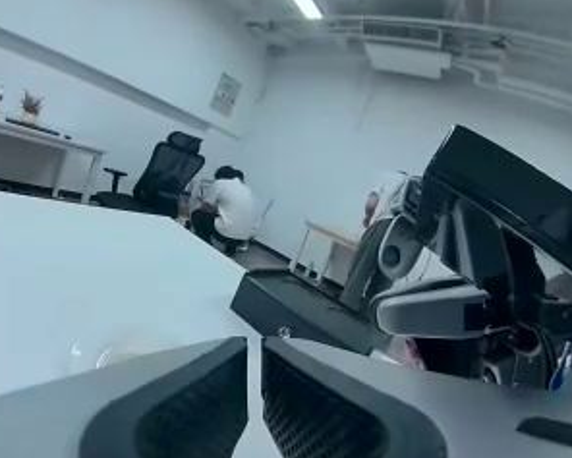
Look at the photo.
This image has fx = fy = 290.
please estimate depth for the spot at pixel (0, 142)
Roughly 190.5 centimetres.

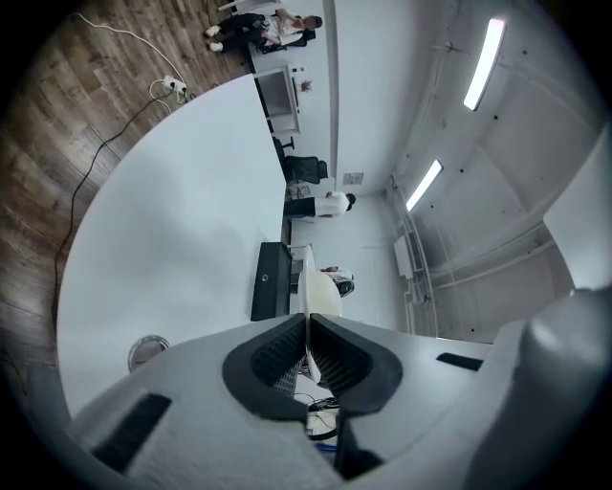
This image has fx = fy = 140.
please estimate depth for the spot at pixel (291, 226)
Roughly 417.2 centimetres.

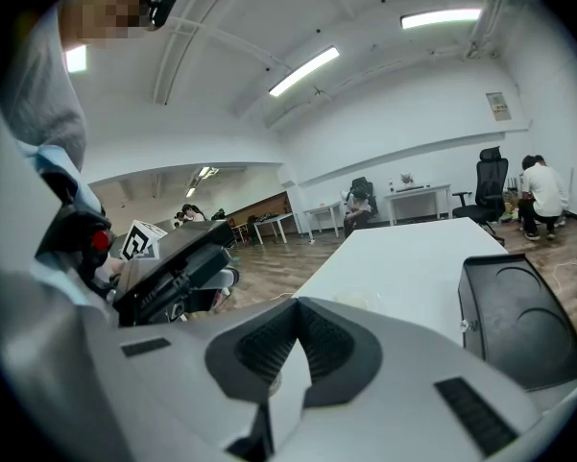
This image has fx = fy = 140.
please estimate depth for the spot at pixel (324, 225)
Roughly 361.0 centimetres.

